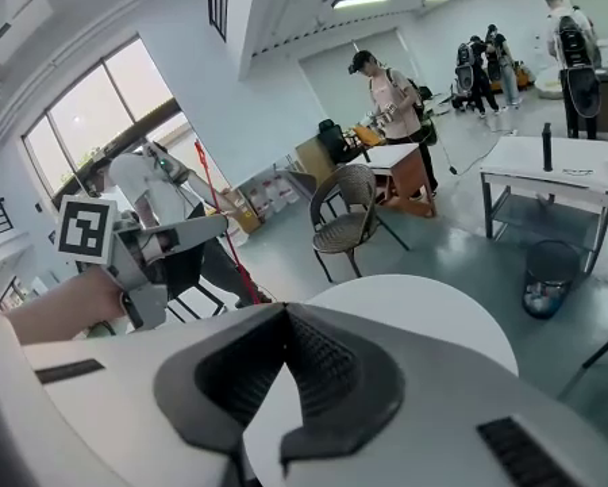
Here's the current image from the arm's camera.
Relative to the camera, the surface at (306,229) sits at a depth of 2.65 m.
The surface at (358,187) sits 1.23 m from the camera.
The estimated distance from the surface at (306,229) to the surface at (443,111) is 5.02 m.
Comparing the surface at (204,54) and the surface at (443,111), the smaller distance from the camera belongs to the surface at (204,54).
